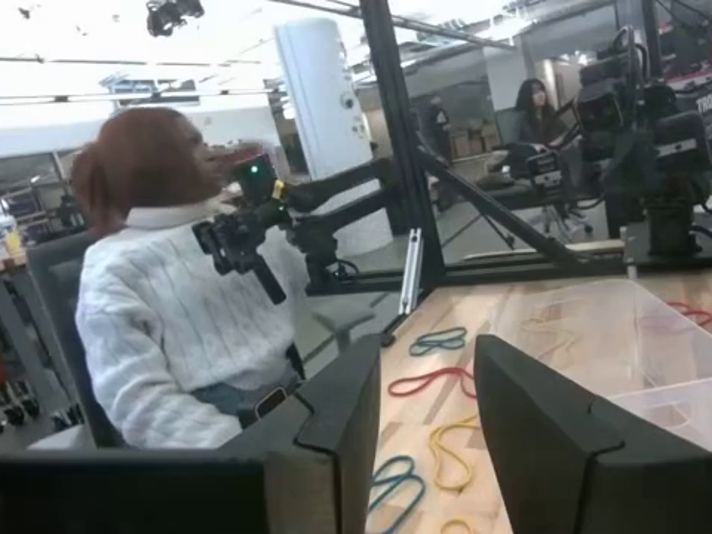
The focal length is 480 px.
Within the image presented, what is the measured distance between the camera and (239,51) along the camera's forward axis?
4.318m

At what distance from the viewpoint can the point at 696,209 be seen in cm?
63.0

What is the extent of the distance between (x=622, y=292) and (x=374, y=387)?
0.622 m

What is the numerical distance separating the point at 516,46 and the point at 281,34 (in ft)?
6.137

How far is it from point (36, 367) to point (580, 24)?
419.3 cm

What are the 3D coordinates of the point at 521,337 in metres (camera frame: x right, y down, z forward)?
(0.199, 0.085, 0.567)

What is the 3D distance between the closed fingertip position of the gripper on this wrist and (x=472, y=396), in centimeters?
39.4

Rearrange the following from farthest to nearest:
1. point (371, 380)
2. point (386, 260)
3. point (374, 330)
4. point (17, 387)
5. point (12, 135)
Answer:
1. point (12, 135)
2. point (17, 387)
3. point (386, 260)
4. point (374, 330)
5. point (371, 380)

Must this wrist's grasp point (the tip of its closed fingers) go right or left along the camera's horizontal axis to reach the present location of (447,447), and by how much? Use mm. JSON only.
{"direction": "right", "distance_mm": 62}

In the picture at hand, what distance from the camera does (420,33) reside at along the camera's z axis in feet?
13.069

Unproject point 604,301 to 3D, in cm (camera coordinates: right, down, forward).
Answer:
(31.8, 4.5, 59.7)

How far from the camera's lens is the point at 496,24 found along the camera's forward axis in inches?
154.07

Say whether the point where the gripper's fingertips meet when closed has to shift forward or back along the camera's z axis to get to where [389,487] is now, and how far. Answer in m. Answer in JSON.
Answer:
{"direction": "forward", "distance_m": 0.274}

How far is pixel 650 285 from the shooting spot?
23.86 inches

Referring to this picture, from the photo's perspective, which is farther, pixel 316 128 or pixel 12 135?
pixel 12 135

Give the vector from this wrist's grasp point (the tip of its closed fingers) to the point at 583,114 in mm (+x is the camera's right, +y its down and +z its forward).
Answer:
(236, -188, 412)

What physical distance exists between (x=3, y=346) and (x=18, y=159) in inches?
88.44

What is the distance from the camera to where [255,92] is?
4444mm

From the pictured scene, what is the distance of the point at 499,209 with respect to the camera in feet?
2.420

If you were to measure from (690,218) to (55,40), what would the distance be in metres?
4.731

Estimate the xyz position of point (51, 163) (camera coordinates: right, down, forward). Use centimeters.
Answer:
(-253.7, -85.9, 414.4)

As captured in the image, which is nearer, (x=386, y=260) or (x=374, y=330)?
(x=374, y=330)

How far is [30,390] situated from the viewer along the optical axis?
2648 mm

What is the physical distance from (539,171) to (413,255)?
0.262 m

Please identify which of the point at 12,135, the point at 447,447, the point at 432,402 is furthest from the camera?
the point at 12,135

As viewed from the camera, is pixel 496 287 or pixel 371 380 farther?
pixel 496 287

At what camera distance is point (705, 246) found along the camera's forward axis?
0.615 m
